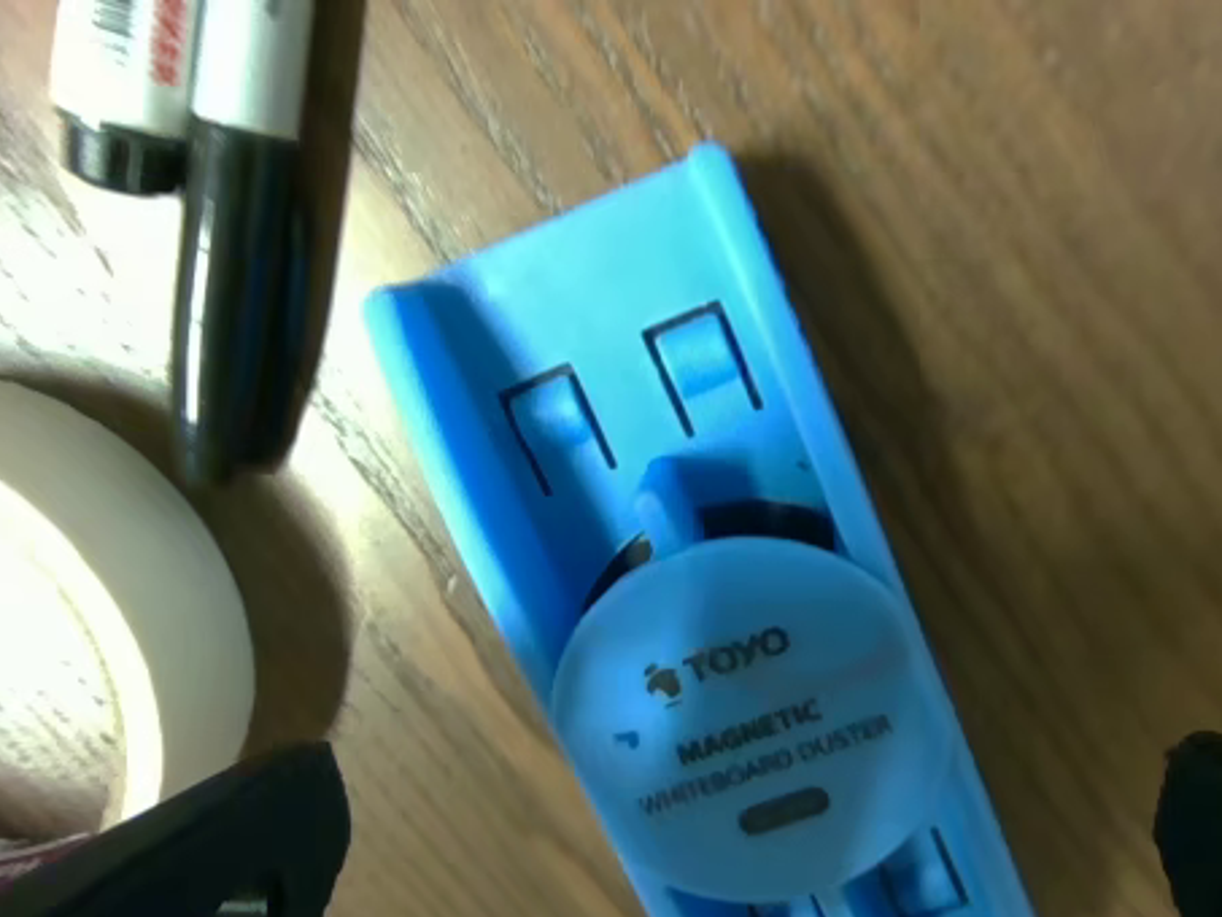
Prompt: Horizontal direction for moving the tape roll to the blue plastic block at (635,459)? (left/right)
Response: right

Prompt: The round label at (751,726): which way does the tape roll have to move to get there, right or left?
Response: right

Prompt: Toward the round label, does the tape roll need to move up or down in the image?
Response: down

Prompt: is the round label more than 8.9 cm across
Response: no

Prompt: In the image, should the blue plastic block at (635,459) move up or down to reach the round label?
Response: down

